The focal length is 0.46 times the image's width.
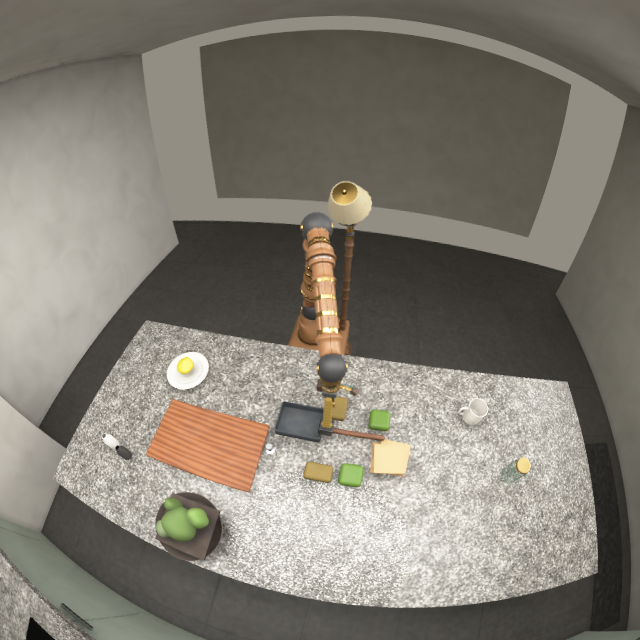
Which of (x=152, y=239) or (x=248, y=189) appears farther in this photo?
(x=248, y=189)

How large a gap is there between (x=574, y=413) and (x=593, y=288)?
2557 mm

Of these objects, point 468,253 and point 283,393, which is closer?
point 283,393

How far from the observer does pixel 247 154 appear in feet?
15.613

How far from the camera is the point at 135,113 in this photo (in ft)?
8.176

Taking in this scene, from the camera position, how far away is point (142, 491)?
0.958m

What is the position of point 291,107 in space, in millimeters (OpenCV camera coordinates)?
(-479, -3569, 4026)

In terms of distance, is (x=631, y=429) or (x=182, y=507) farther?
(x=631, y=429)

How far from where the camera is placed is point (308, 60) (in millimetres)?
3386

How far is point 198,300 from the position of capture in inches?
126.72

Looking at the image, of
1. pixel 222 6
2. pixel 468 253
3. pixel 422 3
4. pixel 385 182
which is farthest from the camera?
pixel 385 182

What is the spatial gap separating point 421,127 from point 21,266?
555.9 cm

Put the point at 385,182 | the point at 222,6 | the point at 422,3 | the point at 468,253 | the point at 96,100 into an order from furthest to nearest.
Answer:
the point at 385,182
the point at 468,253
the point at 96,100
the point at 222,6
the point at 422,3

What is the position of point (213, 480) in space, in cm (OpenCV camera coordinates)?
(-43.5, 65.6, 102.4)

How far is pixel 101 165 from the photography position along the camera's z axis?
2310mm

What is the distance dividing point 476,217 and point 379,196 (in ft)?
6.191

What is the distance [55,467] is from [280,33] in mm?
6232

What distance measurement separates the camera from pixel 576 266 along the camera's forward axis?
9.527 feet

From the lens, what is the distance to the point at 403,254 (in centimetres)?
392.5

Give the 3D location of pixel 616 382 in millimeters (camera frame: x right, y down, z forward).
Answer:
(3192, 673, 1953)

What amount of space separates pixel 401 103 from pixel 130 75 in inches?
154.50

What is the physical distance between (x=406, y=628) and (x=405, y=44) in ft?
21.174

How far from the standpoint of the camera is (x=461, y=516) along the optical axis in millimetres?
912
